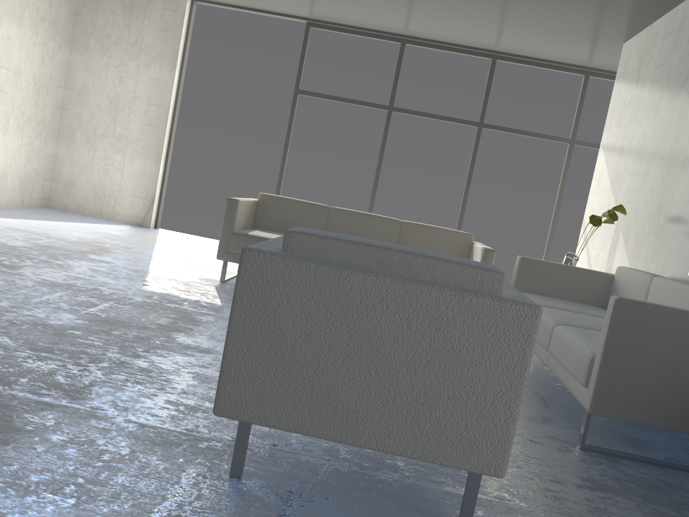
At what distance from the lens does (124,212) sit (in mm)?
6921

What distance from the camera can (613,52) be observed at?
585 centimetres

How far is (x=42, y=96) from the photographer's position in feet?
21.4

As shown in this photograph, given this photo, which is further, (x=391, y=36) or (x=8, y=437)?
(x=391, y=36)

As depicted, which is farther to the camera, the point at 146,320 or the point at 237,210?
the point at 237,210

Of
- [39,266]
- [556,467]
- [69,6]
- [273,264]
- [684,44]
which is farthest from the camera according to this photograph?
[69,6]

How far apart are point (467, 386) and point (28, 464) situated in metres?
1.06

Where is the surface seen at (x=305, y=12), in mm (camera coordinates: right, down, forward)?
(-397, -2507, 6499)

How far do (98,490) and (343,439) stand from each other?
1.90 feet

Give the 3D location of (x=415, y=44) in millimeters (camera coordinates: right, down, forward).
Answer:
(739, -2244, 6685)

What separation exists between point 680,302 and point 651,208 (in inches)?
53.6

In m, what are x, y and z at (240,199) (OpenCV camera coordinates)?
(-0.74, -0.42, 4.56)

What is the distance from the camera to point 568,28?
5.42 m

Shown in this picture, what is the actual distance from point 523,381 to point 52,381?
1467mm

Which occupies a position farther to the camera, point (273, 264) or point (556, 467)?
point (556, 467)

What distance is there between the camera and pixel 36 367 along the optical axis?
2.15 m

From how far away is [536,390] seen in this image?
315 centimetres

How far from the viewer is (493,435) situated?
1.56m

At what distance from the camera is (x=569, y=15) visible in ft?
16.7

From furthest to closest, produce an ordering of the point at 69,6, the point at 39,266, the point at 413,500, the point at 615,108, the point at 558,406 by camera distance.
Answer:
the point at 69,6 → the point at 615,108 → the point at 39,266 → the point at 558,406 → the point at 413,500

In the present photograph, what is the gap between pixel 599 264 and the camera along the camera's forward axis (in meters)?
5.05

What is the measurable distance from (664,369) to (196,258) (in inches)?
155

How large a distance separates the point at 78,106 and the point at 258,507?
20.9 ft
